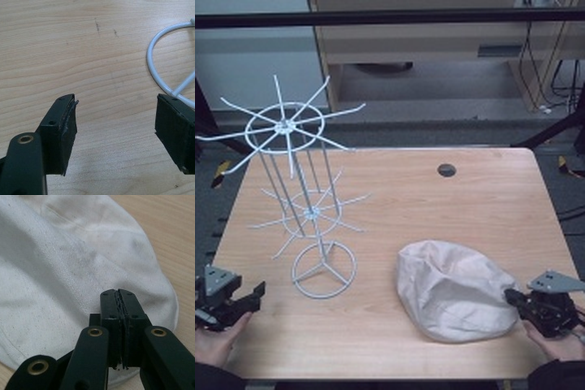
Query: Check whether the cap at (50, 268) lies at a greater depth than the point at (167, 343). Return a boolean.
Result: true
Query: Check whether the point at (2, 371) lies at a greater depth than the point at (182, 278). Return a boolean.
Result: false
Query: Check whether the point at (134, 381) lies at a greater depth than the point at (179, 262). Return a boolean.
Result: false
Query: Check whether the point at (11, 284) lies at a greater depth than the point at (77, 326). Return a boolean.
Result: true
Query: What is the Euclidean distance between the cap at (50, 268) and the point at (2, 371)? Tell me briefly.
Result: 9.2 centimeters or so.
